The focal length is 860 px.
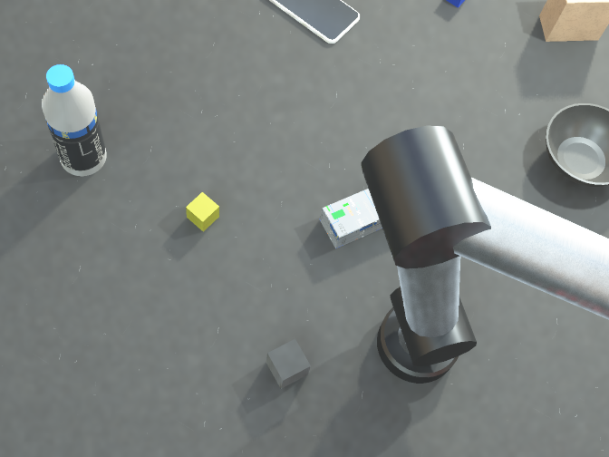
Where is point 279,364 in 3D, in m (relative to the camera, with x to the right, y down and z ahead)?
(-0.029, 0.159, 1.010)

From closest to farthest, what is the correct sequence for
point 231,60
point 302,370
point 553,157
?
point 302,370
point 553,157
point 231,60

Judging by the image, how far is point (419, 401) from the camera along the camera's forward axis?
1045mm

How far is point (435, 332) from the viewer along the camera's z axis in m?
0.93

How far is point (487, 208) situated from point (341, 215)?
18.49 inches

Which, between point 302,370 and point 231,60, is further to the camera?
point 231,60

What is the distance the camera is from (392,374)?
3.464ft

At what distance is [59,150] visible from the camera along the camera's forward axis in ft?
3.56

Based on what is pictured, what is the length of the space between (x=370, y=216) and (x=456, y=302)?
10.18 inches

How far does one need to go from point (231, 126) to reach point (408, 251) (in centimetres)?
60.0

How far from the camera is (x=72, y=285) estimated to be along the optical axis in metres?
1.07

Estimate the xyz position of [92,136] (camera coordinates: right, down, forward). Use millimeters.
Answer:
(-262, -114, 1068)

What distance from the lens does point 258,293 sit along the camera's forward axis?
108.6 centimetres

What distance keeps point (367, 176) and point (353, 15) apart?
0.67 m

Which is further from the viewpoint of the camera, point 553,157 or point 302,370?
point 553,157

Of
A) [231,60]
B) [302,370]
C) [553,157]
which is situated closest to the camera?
[302,370]

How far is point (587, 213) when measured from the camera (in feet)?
3.85

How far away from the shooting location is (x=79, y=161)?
3.607ft

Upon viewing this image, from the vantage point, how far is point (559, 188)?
1188 mm

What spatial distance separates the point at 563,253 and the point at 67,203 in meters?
0.69

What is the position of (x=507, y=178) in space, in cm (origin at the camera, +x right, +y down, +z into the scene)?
(27.7, -6.9, 118.8)

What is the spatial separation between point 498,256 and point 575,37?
75.3 centimetres
